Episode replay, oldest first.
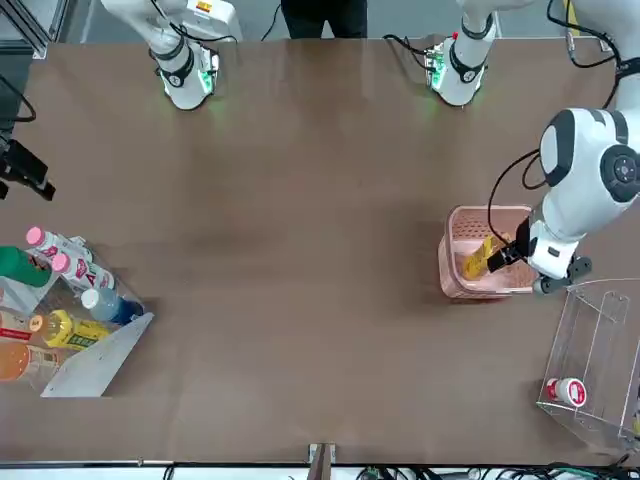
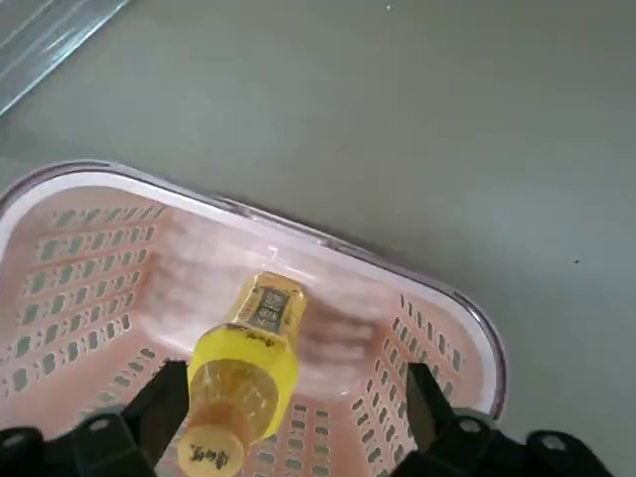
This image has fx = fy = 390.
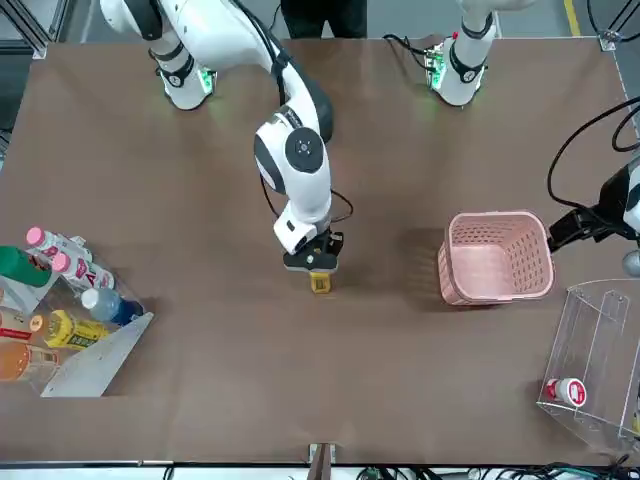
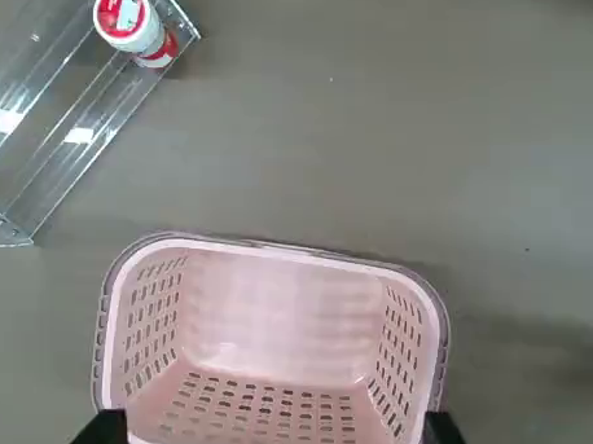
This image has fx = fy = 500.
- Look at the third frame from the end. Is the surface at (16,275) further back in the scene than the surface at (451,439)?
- yes
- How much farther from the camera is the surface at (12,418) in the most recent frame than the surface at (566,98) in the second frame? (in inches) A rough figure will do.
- 10 inches
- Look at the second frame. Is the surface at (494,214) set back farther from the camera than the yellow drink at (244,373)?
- yes
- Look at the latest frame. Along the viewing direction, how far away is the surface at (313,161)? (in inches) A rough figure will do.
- roughly 23 inches
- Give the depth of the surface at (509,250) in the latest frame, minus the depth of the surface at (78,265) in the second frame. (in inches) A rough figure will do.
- 13 inches
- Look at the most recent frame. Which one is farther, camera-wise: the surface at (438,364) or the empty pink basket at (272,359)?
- the empty pink basket at (272,359)
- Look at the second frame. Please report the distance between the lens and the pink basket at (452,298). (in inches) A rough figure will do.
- roughly 8 inches
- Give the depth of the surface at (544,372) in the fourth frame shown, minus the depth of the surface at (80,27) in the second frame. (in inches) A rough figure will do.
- 10 inches
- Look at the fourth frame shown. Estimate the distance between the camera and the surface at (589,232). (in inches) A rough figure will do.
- roughly 23 inches
